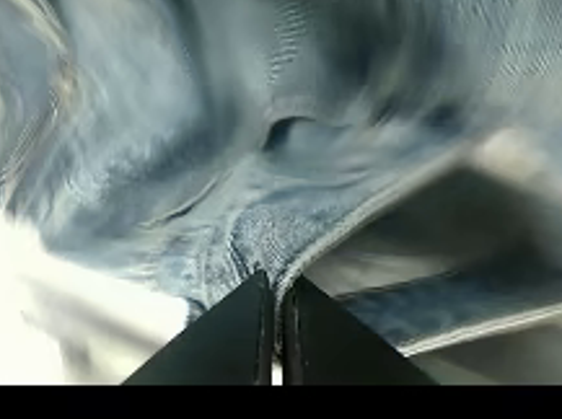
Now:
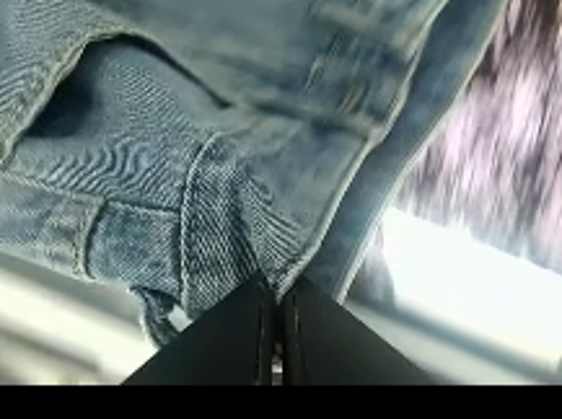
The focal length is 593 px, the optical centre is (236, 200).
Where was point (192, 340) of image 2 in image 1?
on the gripper
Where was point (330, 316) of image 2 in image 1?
on the gripper
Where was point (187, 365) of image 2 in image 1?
on the gripper
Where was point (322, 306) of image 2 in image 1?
on the gripper
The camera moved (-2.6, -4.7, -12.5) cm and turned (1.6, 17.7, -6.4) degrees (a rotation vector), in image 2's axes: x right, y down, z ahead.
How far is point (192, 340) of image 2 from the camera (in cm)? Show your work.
Same point in image 1: it moves with the camera, so can't triangulate
Estimated depth ≈ 11.7 cm
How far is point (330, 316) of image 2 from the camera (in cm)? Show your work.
Same point in image 1: it moves with the camera, so can't triangulate
Estimated depth ≈ 13.1 cm
